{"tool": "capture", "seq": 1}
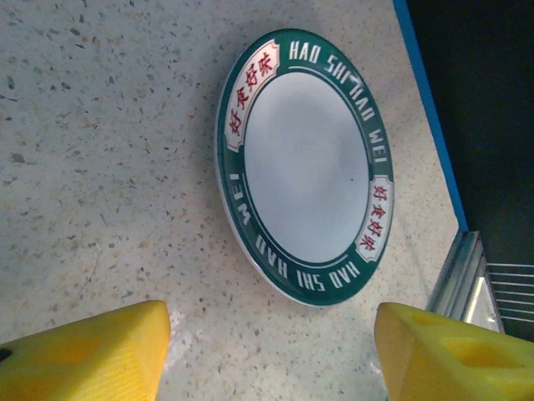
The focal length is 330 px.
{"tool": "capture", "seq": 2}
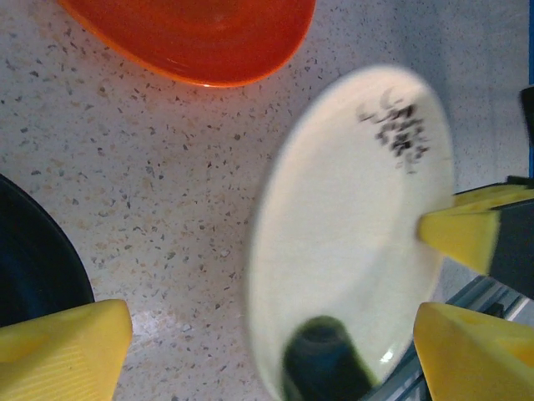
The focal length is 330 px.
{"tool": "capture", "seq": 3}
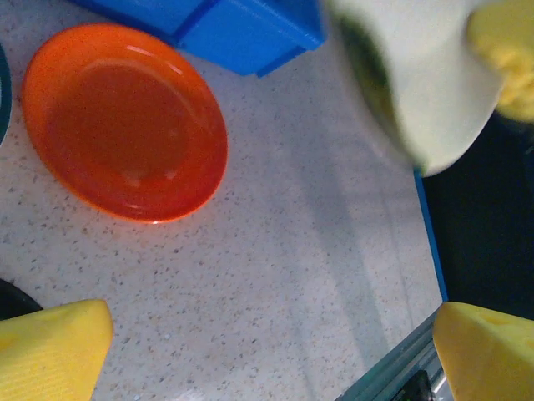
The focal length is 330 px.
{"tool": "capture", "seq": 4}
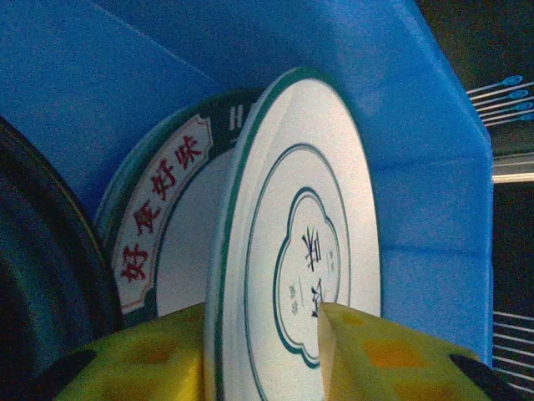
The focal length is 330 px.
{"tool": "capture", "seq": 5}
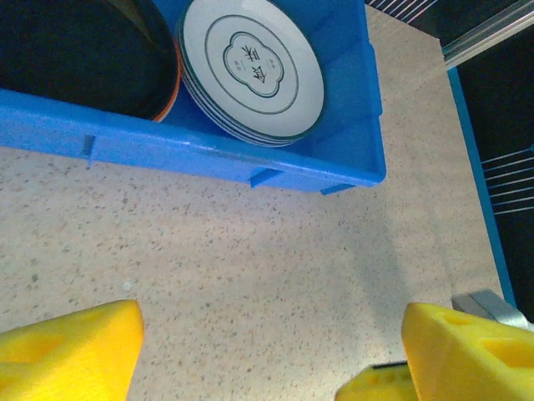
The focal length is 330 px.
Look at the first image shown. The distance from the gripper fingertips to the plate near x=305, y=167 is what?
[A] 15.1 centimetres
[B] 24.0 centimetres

[A] 15.1 centimetres

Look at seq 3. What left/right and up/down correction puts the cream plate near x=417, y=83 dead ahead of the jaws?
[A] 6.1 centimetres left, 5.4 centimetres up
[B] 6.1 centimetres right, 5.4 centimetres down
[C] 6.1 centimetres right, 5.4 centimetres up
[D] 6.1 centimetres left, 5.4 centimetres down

[C] 6.1 centimetres right, 5.4 centimetres up

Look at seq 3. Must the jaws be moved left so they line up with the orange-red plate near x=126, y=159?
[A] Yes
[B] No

[A] Yes

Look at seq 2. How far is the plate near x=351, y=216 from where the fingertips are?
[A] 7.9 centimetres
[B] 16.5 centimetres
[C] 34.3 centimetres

[A] 7.9 centimetres

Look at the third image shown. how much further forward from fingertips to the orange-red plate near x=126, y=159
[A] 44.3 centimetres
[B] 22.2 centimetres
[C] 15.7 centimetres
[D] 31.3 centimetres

[C] 15.7 centimetres

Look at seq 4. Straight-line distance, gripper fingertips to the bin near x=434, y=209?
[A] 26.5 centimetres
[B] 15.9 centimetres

[B] 15.9 centimetres

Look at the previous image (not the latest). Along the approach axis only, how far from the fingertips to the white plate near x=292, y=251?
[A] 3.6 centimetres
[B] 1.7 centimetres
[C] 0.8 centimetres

[A] 3.6 centimetres

